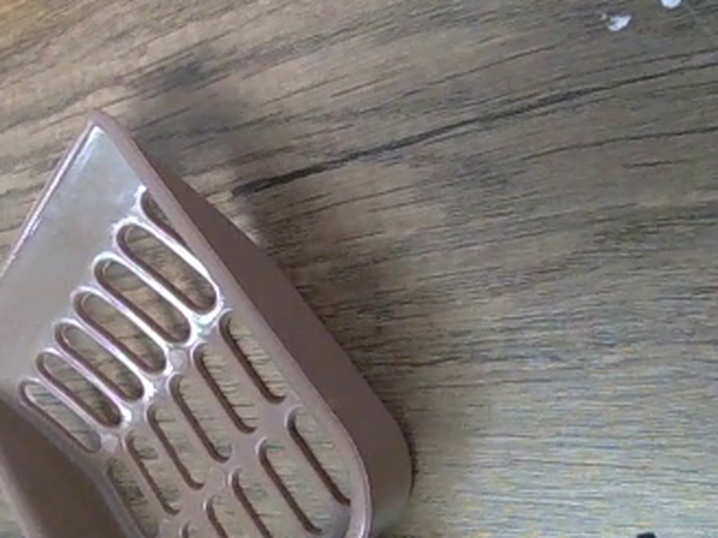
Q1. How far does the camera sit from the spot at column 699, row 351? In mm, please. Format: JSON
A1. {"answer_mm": 128}

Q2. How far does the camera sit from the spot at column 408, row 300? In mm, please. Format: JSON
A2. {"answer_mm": 155}

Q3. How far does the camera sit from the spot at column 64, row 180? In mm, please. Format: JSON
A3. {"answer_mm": 171}

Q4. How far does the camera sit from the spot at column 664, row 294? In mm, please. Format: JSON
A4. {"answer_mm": 131}

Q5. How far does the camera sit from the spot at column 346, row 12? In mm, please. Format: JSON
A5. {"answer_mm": 159}

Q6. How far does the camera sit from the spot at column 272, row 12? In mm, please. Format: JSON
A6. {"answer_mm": 169}

